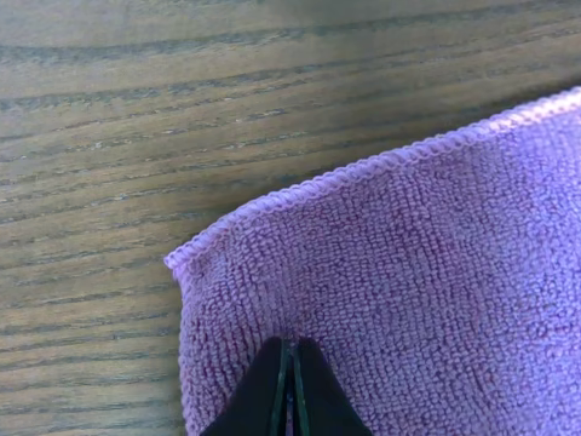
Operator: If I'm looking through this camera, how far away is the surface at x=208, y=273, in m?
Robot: approximately 0.102m
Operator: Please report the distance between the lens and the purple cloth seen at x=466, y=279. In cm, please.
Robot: approximately 9.7cm
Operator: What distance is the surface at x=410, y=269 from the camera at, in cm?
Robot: approximately 9.8cm
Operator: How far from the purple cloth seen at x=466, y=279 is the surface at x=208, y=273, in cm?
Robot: approximately 6.5cm
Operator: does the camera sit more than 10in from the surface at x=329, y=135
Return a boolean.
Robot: false
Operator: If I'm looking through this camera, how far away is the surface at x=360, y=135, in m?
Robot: approximately 0.106m
